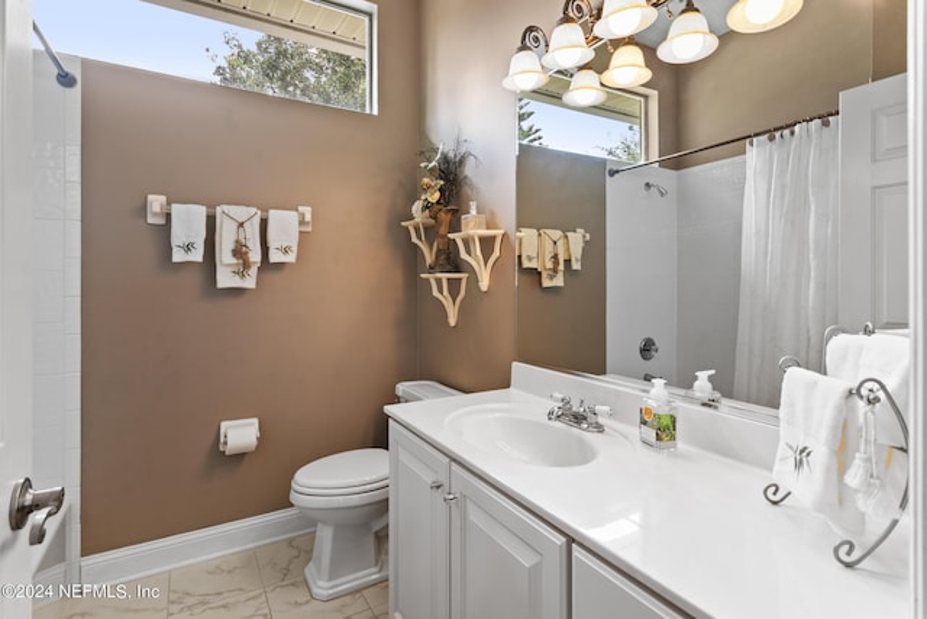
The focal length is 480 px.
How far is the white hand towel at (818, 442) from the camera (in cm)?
78.1
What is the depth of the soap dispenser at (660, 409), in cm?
124.4
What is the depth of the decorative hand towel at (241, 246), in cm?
217.0
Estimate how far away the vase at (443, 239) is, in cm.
231.1
